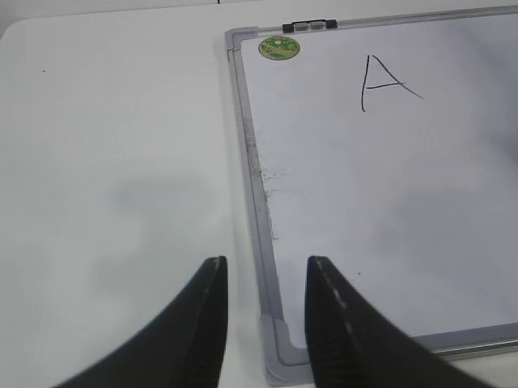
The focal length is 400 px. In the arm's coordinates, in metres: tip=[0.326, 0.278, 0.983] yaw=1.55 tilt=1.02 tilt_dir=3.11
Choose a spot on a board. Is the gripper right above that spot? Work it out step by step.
Board: at (372, 186)
Spot straight below the gripper: below the picture
Gap right in the picture ~ 0.108 m
Gap up in the picture ~ 0.184 m
Picture right, in the arm's axes = (cos(yaw), sin(yaw)) = (cos(1.55), sin(1.55)) = (0.021, 1.000)
Picture up, in the arm's axes = (-sin(yaw), cos(yaw)) = (-1.000, 0.021)
Move = gap right * picture right + gap up * picture up = 0.108 * (0.021, 1.000) + 0.184 * (-1.000, 0.021) = (-0.182, 0.112) m
Target = tip + move = (0.326, 0.278) + (-0.182, 0.112) = (0.144, 0.390) m
Length of the move = sqrt((-0.182)**2 + 0.112**2) = 0.214 m
Lined up (within 0.02 m)? 0.214 >= 0.02, so no
